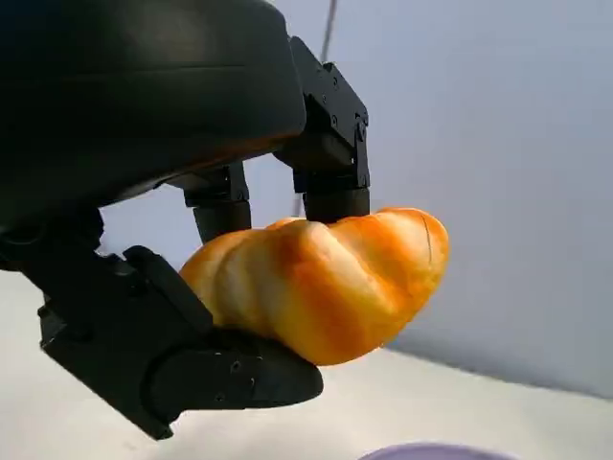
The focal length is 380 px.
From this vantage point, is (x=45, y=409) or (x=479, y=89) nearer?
(x=45, y=409)

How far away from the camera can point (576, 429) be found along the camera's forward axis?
0.308 m

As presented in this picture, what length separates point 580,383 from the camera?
388mm

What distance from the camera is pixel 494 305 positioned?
1.323 feet

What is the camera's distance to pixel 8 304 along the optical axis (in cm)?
34.7

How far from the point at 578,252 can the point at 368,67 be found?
0.292 m

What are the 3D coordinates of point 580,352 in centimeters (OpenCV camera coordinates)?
(27.8, 12.5, 38.5)

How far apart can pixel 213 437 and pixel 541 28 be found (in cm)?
45.4

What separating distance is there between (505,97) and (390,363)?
0.295 meters

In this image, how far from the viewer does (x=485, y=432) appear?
0.281 m

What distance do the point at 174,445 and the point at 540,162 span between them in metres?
0.399

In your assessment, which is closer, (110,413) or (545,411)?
(110,413)

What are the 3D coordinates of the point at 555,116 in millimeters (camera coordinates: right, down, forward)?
(241, -114, 369)

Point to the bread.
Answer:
[326, 288]

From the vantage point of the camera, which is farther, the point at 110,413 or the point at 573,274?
the point at 573,274

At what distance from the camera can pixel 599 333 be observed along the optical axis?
0.378 m

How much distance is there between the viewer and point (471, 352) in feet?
1.361

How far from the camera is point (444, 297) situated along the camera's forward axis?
0.418 m
